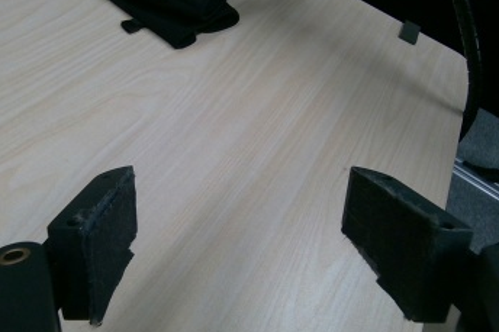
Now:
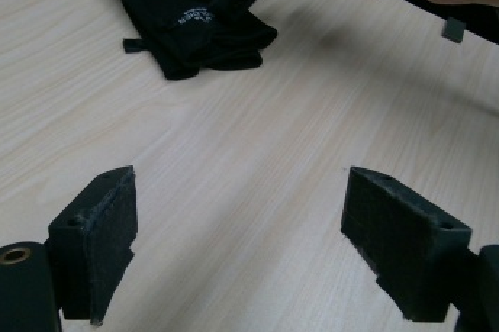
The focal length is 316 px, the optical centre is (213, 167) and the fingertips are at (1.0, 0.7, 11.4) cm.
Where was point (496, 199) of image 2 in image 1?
[438, 184]
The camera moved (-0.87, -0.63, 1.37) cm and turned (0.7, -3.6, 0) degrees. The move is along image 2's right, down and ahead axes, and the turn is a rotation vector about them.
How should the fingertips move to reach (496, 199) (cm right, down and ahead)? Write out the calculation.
Same point in image 1: (438, 184)
Lens distortion: small
With the camera's turn undone = (438, 184) rotated by (-0.7, 3.6, 0) degrees = (470, 189)
Disparity in x = 470 − 496 = -26 px
Pixels from centre = 470 − 213 = 257 px
Depth = (focal length × move right − pixels from centre × move ahead) / disparity = (316 × (-0.87) − 257 × 1.37) / (-26) = (-274.92 − 352.09) / (-26) = -627.01 / (-26) = 24.1 cm
Right of the camera ≈ 21.9 cm
Down from the camera ≈ 2.5 cm
From the fingertips = (right, down, depth) − fingertips = (21.9, 2.5, 24.1) − (1.0, 0.7, 11.4) = (20.9, 1.8, 12.7) cm
If I closed now, would that point be between the fingertips? no
